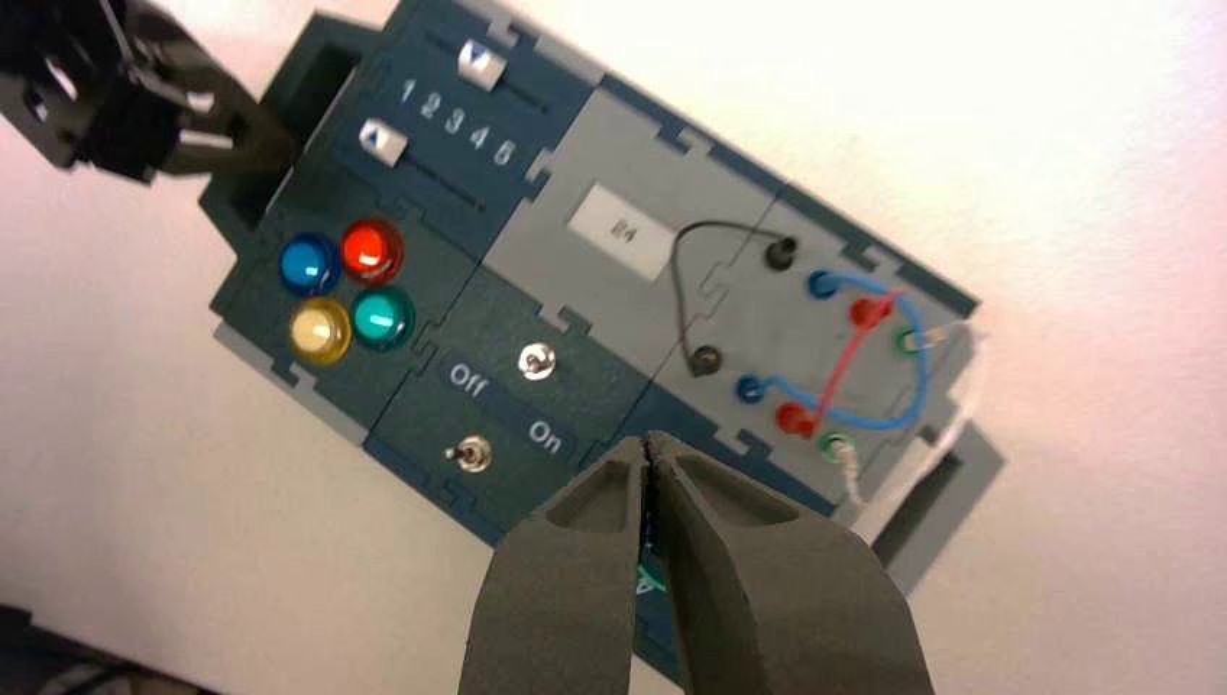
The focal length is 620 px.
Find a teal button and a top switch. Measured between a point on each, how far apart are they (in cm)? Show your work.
Teal button: at (381, 307), depth ≈ 29.5 cm
Top switch: at (479, 64), depth ≈ 28.6 cm
Difference in the image plane ≈ 12.3 cm
Depth difference = 29.5 - 28.6 = 0.9 cm
Straight-line distance = √(difference in the image plane² + depth difference²) = √(12.3² + 0.9²) = 12.3 cm
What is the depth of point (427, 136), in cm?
30.3
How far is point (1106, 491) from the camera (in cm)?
33.7
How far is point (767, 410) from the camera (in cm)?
27.9
